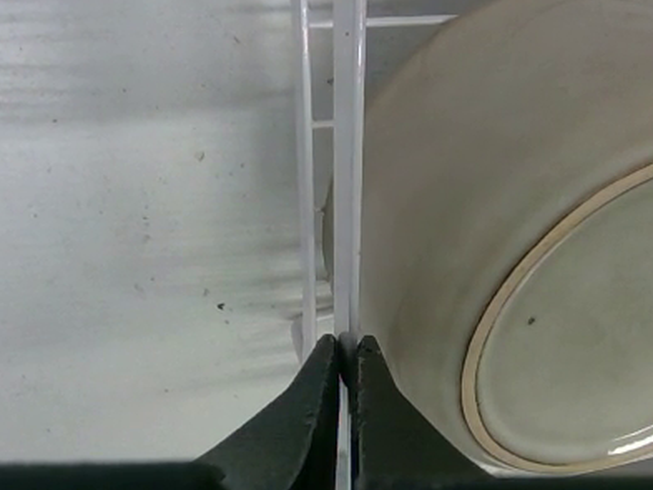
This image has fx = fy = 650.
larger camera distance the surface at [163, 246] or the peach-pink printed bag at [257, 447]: not in this picture
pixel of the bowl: [603, 220]
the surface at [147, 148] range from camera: 8.4 in
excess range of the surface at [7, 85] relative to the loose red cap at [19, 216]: not in frame
